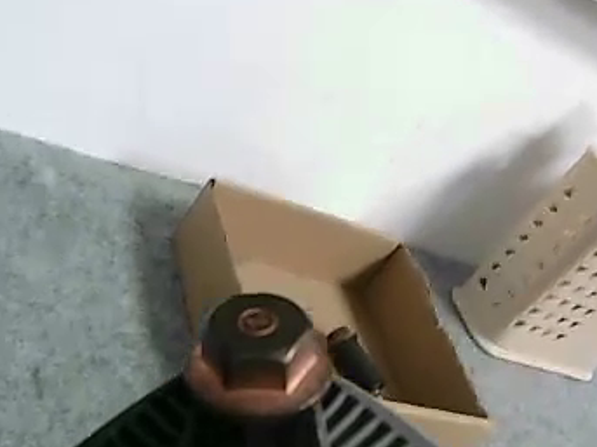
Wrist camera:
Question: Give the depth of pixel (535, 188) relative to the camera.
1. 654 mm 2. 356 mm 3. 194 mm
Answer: 1

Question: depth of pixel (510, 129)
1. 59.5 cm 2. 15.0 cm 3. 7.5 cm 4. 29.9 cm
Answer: 1

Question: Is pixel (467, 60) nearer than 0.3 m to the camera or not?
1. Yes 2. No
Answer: 2

